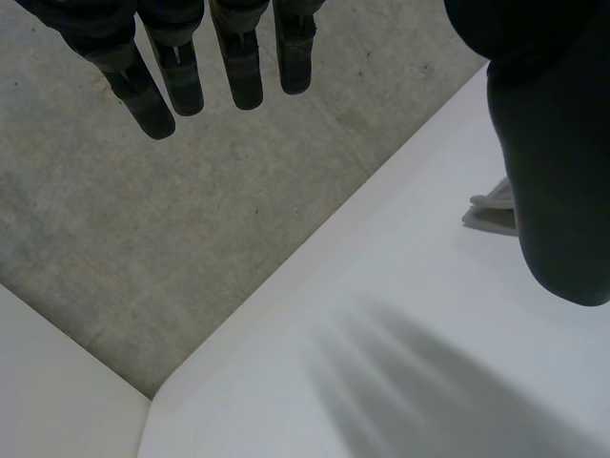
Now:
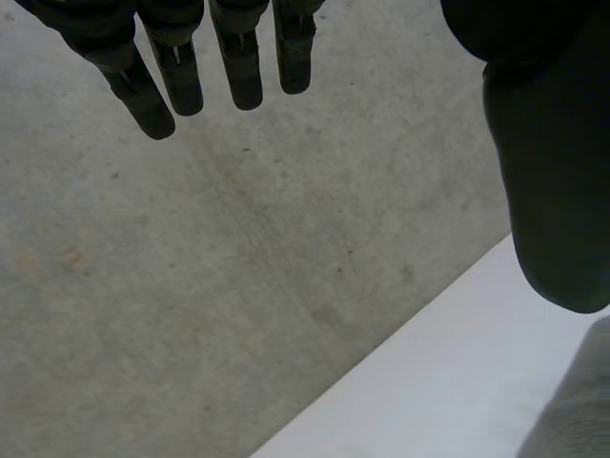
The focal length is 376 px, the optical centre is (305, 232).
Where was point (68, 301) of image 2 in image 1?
[110, 129]
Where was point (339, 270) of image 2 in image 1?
[359, 73]
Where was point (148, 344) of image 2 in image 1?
[192, 162]
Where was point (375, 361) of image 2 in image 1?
[401, 154]
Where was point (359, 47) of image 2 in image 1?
out of view
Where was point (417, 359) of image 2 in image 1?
[443, 136]
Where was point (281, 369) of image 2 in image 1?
[316, 173]
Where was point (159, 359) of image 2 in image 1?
[206, 174]
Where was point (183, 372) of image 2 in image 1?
[229, 183]
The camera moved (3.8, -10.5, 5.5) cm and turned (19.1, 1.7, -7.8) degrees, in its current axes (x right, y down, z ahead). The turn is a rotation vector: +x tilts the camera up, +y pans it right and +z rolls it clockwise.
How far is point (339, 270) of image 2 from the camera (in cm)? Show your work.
Same point in image 1: (359, 73)
Lens distortion: small
Corrected for the turn = (359, 73) rotated by (-19.1, -1.7, 7.8) degrees = (355, 214)
Disparity in y = 214 − 270 = -56 px
Pixels from centre = 214 − 232 = -18 px
Depth = (focal length × move down − pixels from centre × move ahead) / disparity = (376 × (-10.5) − (-18) × 5.5) / (-56) = (-3948 − (-99)) / (-56) = -3849 / (-56) = 68.7 cm
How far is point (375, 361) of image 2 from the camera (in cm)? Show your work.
Same point in image 1: (401, 154)
Lens distortion: small
Corrected for the turn = (401, 154) rotated by (-19.1, -1.7, 7.8) degrees = (390, 293)
Disparity in y = 293 − 361 = -68 px
Pixels from centre = 293 − 232 = 61 px
Depth = (focal length × move down − pixels from centre × move ahead) / disparity = (376 × (-10.5) − 61 × 5.5) / (-68) = (-3948 − 335.5) / (-68) = -4283.5 / (-68) = 63.0 cm
